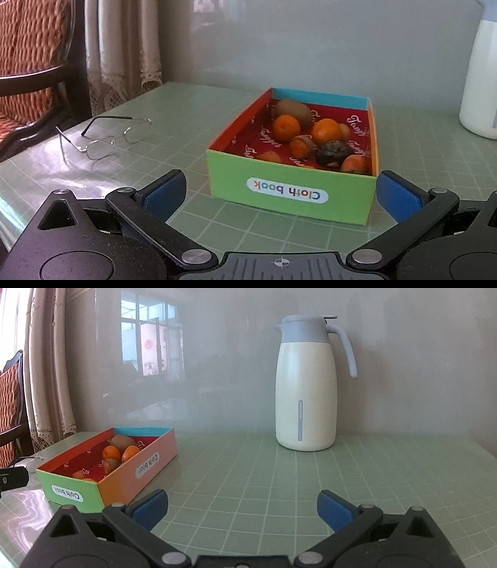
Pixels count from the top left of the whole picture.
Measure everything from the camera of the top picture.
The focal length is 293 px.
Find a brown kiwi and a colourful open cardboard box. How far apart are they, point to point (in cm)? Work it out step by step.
Brown kiwi: at (293, 110), depth ≈ 44.3 cm
Colourful open cardboard box: at (294, 197), depth ≈ 26.4 cm
Offset in the image plane ≈ 7.7 cm
Depth offset = 44.3 - 26.4 = 17.9 cm
Total distance = √(offset in the image plane² + depth offset²) = √(7.7² + 17.9²) = 19.5 cm
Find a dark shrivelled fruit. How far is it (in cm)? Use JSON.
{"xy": [333, 152], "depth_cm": 34.9}
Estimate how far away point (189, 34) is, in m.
0.71
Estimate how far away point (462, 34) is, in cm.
51.4
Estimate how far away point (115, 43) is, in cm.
63.3
